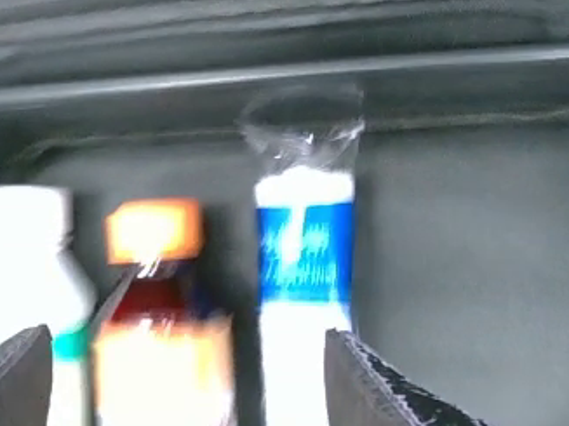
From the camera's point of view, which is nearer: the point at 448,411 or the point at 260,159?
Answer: The point at 448,411, I think.
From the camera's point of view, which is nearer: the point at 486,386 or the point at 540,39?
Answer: The point at 540,39, I think.
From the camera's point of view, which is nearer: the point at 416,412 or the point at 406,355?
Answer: The point at 416,412, I think.
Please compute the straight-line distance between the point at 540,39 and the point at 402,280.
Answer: ~9.9cm
